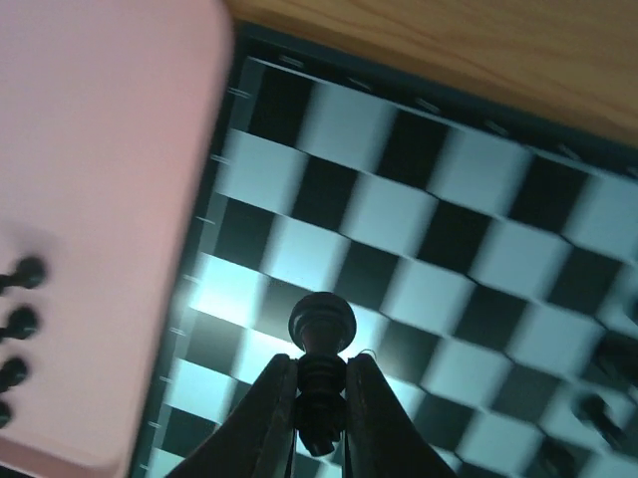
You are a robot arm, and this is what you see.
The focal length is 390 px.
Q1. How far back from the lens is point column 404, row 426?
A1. approx. 6.0 centimetres

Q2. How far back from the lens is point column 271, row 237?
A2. approx. 19.4 centimetres

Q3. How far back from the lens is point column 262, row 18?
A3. approx. 18.7 centimetres

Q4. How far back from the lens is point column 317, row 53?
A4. approx. 17.4 centimetres

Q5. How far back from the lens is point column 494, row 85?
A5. approx. 18.2 centimetres

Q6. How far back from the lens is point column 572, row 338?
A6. approx. 18.7 centimetres

